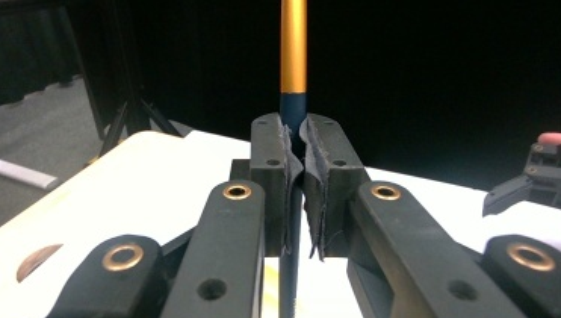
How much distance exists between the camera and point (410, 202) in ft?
0.243

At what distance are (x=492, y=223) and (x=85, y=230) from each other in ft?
1.388

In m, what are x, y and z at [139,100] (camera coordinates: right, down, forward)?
(-0.559, -0.231, 1.283)

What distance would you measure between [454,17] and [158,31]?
0.882 m

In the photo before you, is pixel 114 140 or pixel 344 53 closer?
pixel 344 53

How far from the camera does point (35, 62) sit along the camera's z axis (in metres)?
1.989

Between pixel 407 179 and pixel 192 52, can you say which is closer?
pixel 407 179

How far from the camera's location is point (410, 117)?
742 mm

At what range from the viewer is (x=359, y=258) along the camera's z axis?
0.272 feet

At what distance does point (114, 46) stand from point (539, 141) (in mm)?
1250

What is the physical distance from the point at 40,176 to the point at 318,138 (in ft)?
5.271

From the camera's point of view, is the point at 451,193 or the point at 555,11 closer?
the point at 451,193

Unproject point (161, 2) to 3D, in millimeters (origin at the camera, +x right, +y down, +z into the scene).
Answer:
(-376, -492, 1012)

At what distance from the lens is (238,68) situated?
38.30 inches

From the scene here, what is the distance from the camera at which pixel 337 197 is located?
0.084 meters

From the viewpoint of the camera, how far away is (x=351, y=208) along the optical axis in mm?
82

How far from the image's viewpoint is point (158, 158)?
45.2 centimetres

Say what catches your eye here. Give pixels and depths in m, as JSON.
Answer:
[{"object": "thin pencil", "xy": [294, 43], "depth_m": 0.105}]
